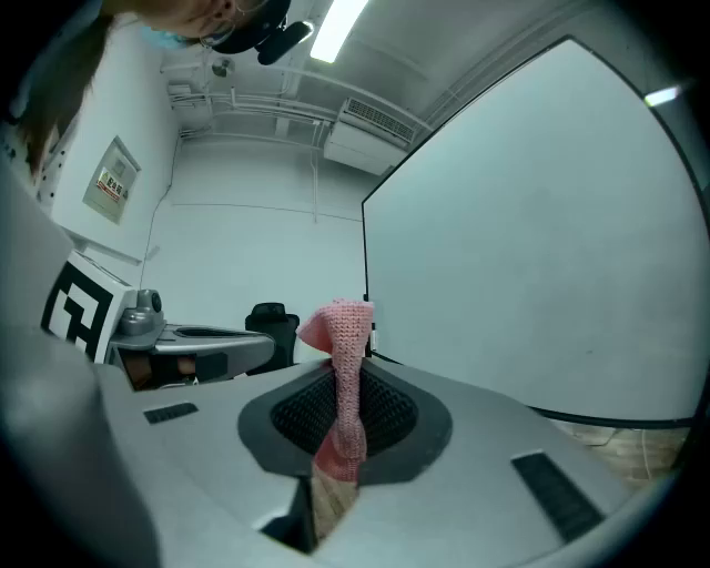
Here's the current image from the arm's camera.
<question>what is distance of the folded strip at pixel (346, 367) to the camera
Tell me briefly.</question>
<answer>It's roughly 82 mm from the lens.</answer>
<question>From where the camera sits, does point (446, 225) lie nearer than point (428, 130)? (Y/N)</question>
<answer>Y</answer>
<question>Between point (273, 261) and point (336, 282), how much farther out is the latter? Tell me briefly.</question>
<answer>Looks like 265 mm.</answer>
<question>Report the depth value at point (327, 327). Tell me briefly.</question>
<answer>Roughly 94 mm from the viewpoint.</answer>
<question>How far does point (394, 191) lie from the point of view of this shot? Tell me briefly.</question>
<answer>Its depth is about 714 mm.</answer>
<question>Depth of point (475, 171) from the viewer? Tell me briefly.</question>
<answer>370 mm from the camera.</answer>
